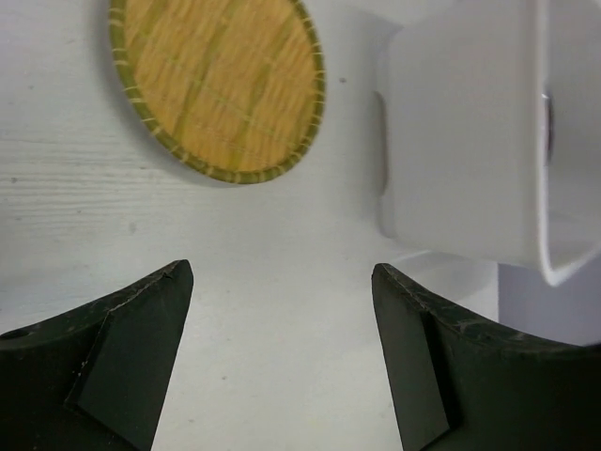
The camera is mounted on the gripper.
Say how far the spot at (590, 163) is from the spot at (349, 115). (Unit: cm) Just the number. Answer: 37.8
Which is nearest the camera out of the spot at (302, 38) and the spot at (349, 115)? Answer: spot at (302, 38)
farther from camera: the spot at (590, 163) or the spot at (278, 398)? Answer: spot at (590, 163)
